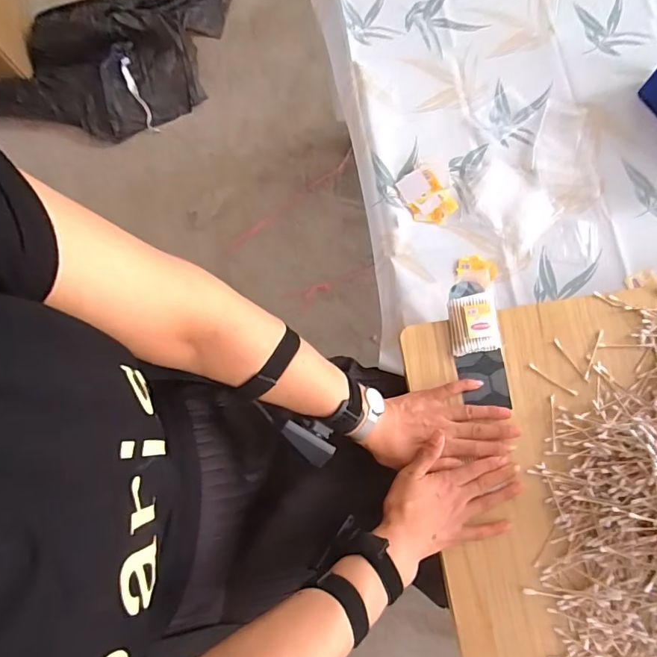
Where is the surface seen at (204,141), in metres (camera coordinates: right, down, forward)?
(-0.329, -0.508, 1.347)

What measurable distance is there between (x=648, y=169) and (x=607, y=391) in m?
0.385

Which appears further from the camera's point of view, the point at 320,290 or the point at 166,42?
the point at 166,42

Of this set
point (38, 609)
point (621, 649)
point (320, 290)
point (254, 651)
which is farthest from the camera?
point (320, 290)

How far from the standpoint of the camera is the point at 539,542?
491 mm

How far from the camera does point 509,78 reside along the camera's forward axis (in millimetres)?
749

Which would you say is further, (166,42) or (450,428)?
(166,42)

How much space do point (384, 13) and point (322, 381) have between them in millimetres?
694

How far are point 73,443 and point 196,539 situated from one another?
0.733ft

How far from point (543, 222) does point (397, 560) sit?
535 mm

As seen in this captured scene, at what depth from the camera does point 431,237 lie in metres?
0.684

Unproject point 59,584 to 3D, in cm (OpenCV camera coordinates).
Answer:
(-12.5, 12.2, 21.5)

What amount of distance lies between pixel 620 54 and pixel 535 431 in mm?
663

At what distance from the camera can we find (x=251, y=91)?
4.734ft

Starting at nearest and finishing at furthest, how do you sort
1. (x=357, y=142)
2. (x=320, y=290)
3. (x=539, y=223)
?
(x=539, y=223), (x=357, y=142), (x=320, y=290)

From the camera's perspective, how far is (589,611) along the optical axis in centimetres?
45.4

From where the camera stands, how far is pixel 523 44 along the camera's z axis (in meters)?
0.767

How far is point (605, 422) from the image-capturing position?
1.665 ft

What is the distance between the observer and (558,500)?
1.627 feet

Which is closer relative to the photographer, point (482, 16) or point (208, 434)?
point (208, 434)

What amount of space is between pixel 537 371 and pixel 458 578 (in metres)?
0.275

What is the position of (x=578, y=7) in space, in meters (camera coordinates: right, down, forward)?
(0.433, -0.542, 0.775)

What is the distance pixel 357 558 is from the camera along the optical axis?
40.0 cm
